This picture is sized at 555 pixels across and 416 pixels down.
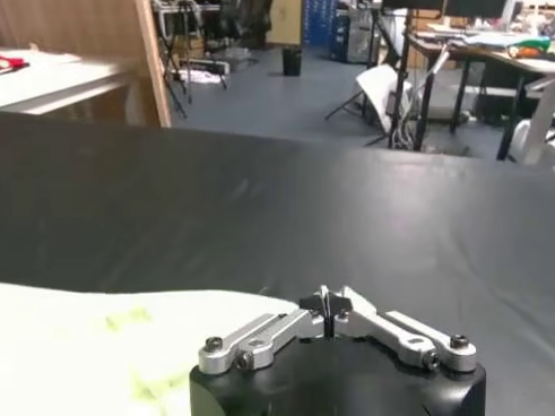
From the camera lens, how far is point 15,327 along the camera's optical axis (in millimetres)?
230

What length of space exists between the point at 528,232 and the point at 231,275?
26.8cm

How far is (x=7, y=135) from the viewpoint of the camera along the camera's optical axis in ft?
1.743

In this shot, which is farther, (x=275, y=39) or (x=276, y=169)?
(x=275, y=39)

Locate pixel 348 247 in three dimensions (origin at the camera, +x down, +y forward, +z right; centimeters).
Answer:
(3.2, 30.6, 6.0)

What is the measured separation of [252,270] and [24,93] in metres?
0.757

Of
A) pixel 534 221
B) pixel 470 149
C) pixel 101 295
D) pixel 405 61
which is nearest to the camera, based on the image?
pixel 101 295

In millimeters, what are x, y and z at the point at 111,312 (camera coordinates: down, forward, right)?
(66, 240, -104)

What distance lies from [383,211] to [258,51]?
21.814ft

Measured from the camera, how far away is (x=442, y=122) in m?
3.186

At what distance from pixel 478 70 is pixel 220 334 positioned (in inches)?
163.85

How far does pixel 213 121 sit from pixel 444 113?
203.6 cm

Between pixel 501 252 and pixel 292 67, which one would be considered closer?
pixel 501 252

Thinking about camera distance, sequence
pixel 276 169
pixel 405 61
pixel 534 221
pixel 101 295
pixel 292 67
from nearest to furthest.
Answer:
pixel 101 295
pixel 534 221
pixel 276 169
pixel 405 61
pixel 292 67

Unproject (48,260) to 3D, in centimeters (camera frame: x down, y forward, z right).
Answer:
(4.0, 29.7, -17.5)

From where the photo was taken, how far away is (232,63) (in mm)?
5286

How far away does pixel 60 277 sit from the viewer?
280mm

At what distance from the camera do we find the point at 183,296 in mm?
252

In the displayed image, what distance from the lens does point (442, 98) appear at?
3566 millimetres

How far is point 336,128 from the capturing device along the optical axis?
3.052 m

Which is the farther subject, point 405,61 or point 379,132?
point 379,132

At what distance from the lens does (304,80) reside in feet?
15.063

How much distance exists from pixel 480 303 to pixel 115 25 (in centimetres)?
146.9
